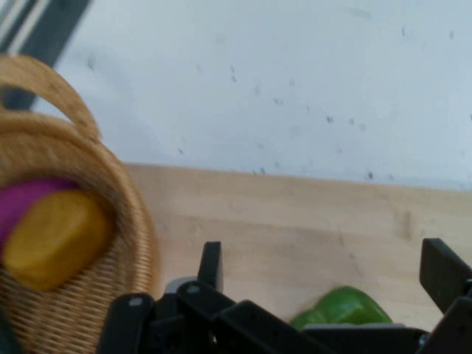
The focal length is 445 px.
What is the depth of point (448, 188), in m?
0.370
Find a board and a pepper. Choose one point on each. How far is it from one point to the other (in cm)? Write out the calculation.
Board: pixel (295, 221), depth ≈ 37.0 cm
Pepper: pixel (342, 308), depth ≈ 26.3 cm
Difference in the image plane ≈ 4.2 cm
Depth difference = 37.0 - 26.3 = 10.7 cm
Total distance = sqrt(difference in the image plane^2 + depth difference^2) = sqrt(4.2^2 + 10.7^2) = 11.5 cm
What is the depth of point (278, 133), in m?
0.412
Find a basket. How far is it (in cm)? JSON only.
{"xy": [140, 243], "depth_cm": 31.4}
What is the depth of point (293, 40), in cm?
45.1
